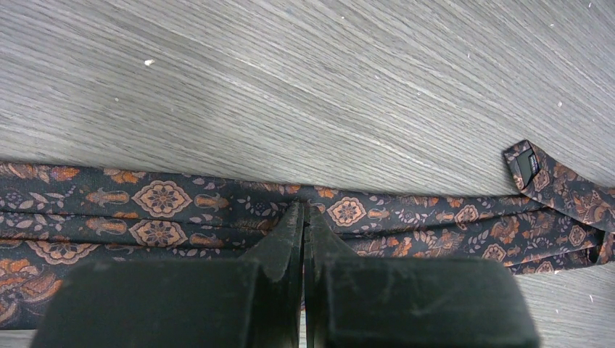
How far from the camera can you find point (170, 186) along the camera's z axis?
12.5 cm

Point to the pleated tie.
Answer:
(159, 199)

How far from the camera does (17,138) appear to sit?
0.11 metres

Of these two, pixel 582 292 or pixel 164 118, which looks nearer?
pixel 164 118

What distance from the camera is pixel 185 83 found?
125 millimetres

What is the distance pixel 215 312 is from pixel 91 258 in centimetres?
11.5

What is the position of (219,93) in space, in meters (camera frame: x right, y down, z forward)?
(-0.037, -0.035, 0.131)

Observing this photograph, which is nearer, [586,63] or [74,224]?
[74,224]

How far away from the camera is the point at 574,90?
0.732 feet

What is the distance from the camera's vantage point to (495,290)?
0.03 meters

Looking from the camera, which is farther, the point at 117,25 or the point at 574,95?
the point at 574,95

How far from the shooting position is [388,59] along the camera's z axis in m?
0.16

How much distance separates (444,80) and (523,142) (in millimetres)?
81

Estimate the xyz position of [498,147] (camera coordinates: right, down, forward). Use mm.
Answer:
(124, -19, 202)

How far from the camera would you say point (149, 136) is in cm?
12.3

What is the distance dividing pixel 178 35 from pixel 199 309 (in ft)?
0.40

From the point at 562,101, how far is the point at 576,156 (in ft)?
0.16

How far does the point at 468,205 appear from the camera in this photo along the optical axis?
192 mm
